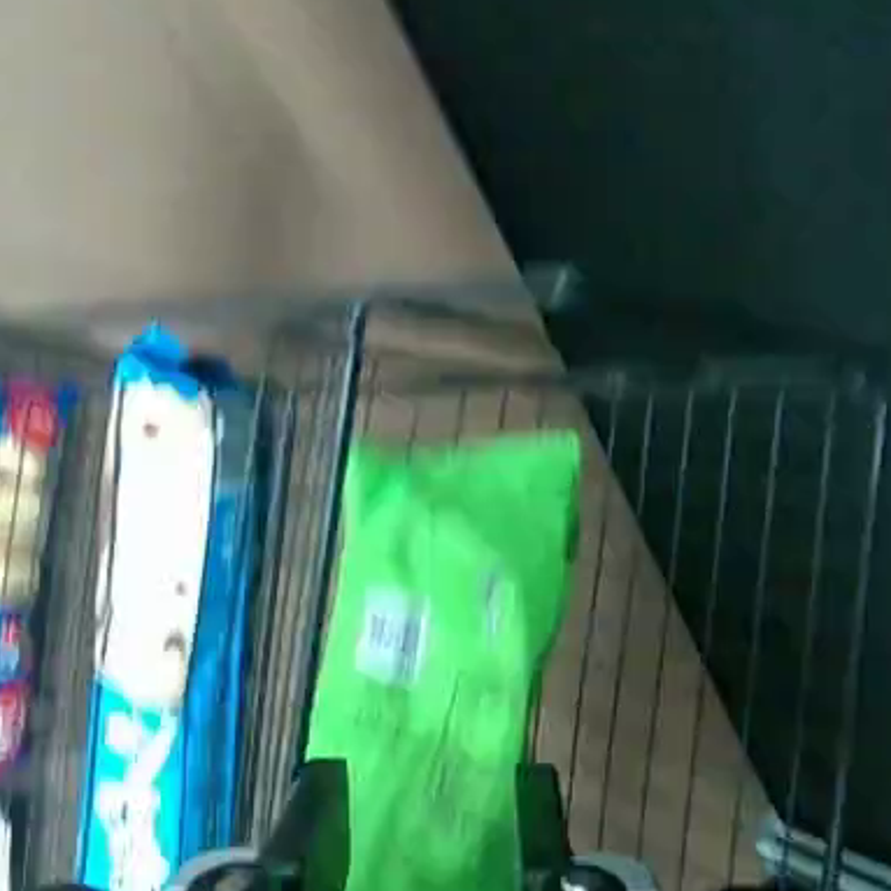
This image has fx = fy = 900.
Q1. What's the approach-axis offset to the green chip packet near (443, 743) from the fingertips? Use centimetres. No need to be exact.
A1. Projected onto the approach axis, the distance from the fingertips to the green chip packet near (443, 743) comes to 2 cm.

